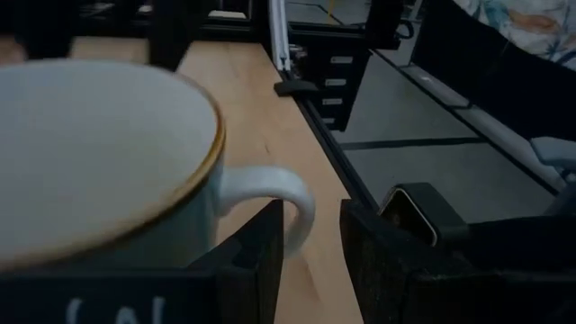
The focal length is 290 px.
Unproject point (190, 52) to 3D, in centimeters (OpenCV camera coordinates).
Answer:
(-14.9, -16.9, 43.5)

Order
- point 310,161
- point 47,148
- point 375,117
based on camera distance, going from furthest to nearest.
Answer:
1. point 375,117
2. point 310,161
3. point 47,148

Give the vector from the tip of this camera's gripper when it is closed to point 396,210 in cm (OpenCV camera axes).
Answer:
(6.0, 1.1, 8.2)

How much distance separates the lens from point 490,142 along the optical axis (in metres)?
2.066

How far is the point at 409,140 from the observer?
6.356 ft

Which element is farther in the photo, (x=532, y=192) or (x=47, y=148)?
(x=532, y=192)

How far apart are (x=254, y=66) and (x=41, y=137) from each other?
369 mm

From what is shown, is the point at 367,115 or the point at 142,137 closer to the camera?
the point at 142,137

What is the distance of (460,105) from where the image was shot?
2.418 metres

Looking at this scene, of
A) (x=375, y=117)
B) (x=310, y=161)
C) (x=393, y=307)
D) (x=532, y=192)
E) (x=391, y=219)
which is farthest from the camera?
(x=375, y=117)

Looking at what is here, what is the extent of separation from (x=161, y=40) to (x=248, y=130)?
0.581 feet

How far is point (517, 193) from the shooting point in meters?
1.667

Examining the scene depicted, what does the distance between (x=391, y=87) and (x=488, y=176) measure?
1150 millimetres

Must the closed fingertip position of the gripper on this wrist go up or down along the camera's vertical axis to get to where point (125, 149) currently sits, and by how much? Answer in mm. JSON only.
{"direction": "up", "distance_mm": 24}

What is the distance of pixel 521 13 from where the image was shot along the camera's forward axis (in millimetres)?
1842

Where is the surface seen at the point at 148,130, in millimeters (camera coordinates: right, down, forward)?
(-46, -11, 95)

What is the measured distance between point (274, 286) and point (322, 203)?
0.159 meters

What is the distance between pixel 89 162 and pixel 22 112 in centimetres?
2.9

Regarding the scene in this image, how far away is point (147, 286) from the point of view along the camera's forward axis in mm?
34

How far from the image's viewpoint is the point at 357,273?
0.288 feet

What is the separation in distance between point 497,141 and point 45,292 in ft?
8.238

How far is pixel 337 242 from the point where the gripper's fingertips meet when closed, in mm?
111

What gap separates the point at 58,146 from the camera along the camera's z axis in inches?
3.44

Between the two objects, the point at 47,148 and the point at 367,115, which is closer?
the point at 47,148

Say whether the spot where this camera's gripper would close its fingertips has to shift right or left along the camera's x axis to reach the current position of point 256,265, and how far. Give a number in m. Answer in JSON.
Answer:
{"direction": "left", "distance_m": 0.017}

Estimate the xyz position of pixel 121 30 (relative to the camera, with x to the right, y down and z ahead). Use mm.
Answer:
(-255, -203, 435)

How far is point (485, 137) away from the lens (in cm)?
209.5
